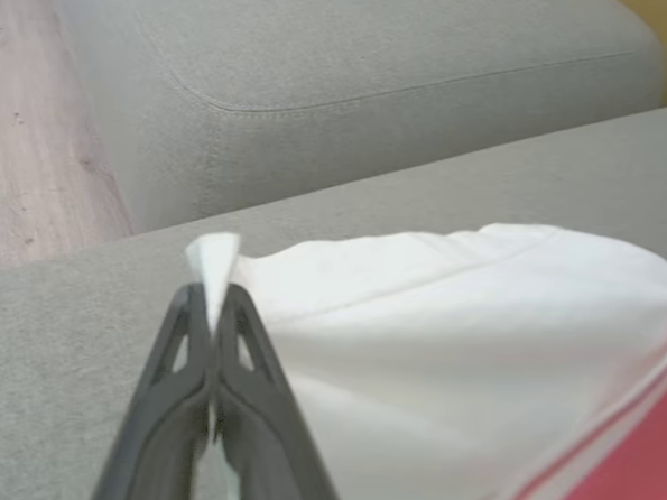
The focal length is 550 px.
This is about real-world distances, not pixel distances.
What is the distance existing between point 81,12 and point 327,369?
2.385 feet

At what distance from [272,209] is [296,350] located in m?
0.207

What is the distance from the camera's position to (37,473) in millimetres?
170

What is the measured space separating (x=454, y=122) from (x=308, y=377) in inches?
17.01

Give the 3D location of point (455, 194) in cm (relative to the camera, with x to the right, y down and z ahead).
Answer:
(6.8, -3.2, 33.9)

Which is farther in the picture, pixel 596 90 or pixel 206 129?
pixel 596 90

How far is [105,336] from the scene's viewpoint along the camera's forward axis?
219mm

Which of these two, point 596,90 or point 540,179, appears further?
point 596,90

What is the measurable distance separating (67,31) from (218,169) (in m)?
0.574

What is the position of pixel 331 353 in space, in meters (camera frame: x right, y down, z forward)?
(-0.001, 0.024, 0.128)

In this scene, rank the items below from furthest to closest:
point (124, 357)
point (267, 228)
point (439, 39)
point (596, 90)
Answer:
point (596, 90) > point (439, 39) > point (267, 228) > point (124, 357)

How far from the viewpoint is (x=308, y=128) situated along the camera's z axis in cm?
45.4

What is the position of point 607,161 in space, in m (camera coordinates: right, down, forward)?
(0.165, -0.054, 0.382)

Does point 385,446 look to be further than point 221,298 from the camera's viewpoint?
Yes

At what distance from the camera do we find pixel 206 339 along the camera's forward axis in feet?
0.280

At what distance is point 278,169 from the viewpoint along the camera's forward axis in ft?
1.487

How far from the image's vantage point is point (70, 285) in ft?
0.809

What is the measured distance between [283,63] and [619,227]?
27.5cm

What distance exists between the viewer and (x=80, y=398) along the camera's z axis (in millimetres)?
194

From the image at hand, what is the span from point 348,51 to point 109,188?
19.55 inches

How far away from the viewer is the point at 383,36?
509 mm

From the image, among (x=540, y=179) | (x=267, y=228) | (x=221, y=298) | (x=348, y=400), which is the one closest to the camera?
(x=221, y=298)

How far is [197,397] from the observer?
7.6 centimetres
